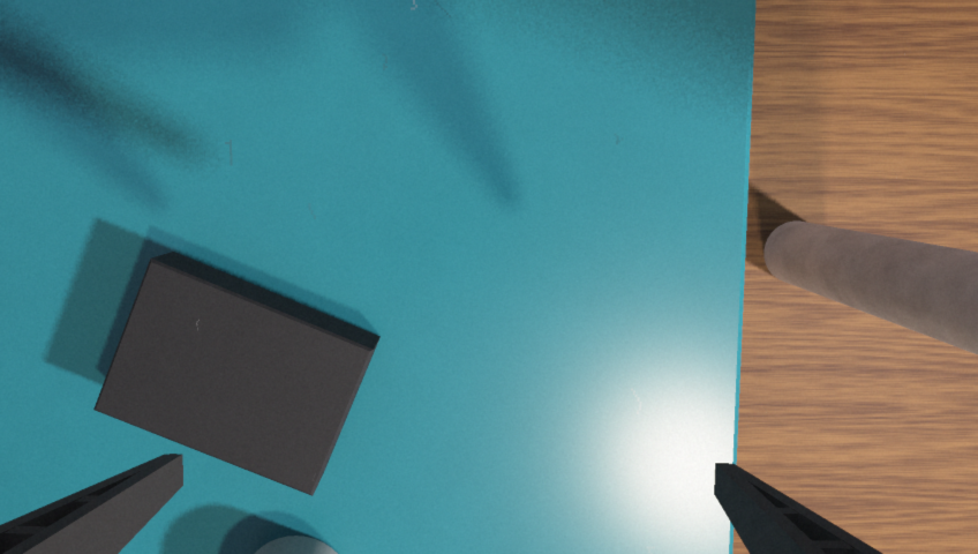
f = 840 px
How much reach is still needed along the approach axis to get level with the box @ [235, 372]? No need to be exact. Approx. 9 cm.
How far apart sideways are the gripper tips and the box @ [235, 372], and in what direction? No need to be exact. About 7 cm left.
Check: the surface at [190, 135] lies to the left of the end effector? yes
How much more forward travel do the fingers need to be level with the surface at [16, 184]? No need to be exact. Close to 10 cm.
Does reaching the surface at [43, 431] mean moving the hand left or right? Left, as far as I can tell.
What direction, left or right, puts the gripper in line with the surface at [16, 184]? From what I can see, left.
